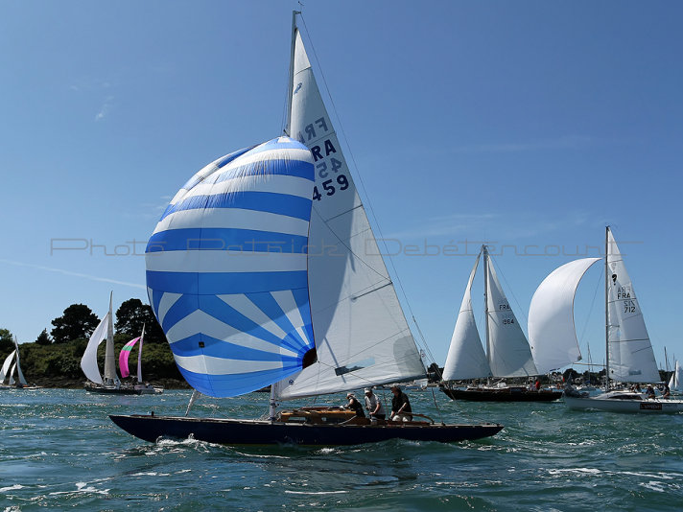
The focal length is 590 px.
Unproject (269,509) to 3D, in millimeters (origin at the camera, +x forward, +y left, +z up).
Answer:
(10349, 1280, -4478)

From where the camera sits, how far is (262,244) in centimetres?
1606

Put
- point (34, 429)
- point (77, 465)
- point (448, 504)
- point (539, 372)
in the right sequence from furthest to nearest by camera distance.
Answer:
1. point (539, 372)
2. point (34, 429)
3. point (77, 465)
4. point (448, 504)

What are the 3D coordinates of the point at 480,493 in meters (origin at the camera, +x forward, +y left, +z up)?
(11.54, -2.72, -4.66)

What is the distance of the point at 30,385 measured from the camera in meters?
74.6

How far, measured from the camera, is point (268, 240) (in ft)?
52.9

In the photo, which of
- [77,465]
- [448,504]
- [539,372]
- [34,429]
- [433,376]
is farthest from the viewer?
[539,372]

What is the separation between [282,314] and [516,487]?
728 centimetres

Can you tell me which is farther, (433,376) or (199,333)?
(433,376)

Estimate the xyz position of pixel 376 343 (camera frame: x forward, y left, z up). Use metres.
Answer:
(17.01, -1.01, -2.54)

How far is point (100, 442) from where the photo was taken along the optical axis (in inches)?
768

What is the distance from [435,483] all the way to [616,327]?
103 feet

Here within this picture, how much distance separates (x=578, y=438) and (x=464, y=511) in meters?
13.0

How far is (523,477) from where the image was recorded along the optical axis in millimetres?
13191

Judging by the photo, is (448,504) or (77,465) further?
(77,465)

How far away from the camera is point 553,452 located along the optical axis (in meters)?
17.7

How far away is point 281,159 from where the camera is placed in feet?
54.7

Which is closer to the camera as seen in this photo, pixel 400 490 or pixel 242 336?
pixel 400 490

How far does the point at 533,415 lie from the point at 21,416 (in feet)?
90.6

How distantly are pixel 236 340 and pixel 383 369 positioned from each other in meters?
4.33

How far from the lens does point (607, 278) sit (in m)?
40.5

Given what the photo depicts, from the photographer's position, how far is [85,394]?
58.7 meters

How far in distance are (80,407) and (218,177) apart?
28655 mm
